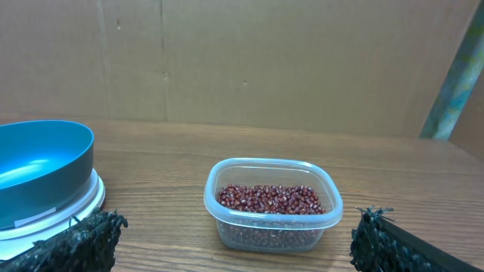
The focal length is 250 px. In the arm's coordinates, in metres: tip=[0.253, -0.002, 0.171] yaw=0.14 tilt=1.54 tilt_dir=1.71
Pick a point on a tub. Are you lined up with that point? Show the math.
Tub: at (224, 224)
Going straight down, the gripper lands: below the picture
Offset right in the picture ≈ -0.010 m
Offset up in the picture ≈ 0.126 m
Picture right, in the arm's axes = (cos(yaw), sin(yaw)) = (cos(0.14), sin(0.14)) = (0.990, 0.140)
Picture up, in the arm's axes = (-sin(yaw), cos(yaw)) = (-0.140, 0.990)
Move = offset right × picture right + offset up × picture up = -0.010 × (0.990, 0.140) + 0.126 × (-0.140, 0.990) = (-0.028, 0.123) m
New position = tip + move = (0.253, -0.002) + (-0.028, 0.123) = (0.225, 0.121) m
Distance to move = √((-0.028)² + 0.123²) = 0.126 m
Lined up (within 0.02 m)? 0.126 ≥ 0.02, so no
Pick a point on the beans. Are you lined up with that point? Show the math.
Beans: at (269, 199)
Going straight down, the gripper lands: below the picture
Offset right in the picture ≈ 0.046 m
Offset up in the picture ≈ 0.173 m
Picture right, in the arm's axes = (cos(yaw), sin(yaw)) = (cos(0.14), sin(0.14)) = (0.990, 0.140)
Picture up, in the arm's axes = (-sin(yaw), cos(yaw)) = (-0.140, 0.990)
Move = offset right × picture right + offset up × picture up = 0.046 × (0.990, 0.140) + 0.173 × (-0.140, 0.990) = (0.021, 0.178) m
New position = tip + move = (0.253, -0.002) + (0.021, 0.178) = (0.274, 0.176) m
Distance to move = √(0.021² + 0.178²) = 0.179 m
Lined up (within 0.02 m)? 0.179 ≥ 0.02, so no
